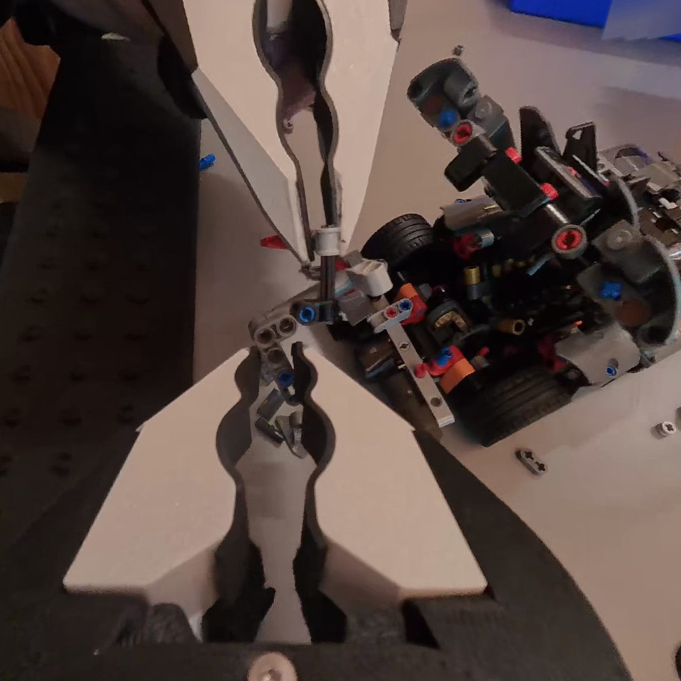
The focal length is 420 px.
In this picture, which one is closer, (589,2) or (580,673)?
(580,673)

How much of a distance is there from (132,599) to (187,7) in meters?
0.157

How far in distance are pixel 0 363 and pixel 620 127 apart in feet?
1.634

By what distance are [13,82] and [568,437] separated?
0.754 m

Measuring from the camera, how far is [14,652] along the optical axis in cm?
4.4

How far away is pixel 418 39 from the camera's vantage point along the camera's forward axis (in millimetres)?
442

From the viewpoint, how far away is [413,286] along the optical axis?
24.3 centimetres

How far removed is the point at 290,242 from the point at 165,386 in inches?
3.64

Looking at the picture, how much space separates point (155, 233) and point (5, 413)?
0.395 ft

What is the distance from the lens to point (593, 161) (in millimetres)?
175

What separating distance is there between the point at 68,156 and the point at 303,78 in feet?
0.503

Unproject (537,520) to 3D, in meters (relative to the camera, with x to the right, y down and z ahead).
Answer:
(0.092, 0.089, 0.211)

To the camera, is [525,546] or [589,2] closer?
[525,546]

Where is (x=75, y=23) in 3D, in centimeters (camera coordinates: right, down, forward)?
(-19.5, -22.6, 30.6)

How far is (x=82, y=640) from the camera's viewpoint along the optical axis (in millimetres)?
47

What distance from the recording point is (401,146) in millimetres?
350

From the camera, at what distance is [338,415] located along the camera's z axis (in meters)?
0.099

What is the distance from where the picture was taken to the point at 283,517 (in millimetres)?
182

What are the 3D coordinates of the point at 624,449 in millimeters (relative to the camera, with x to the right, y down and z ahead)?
(148, 62, 245)

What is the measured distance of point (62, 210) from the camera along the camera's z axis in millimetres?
221
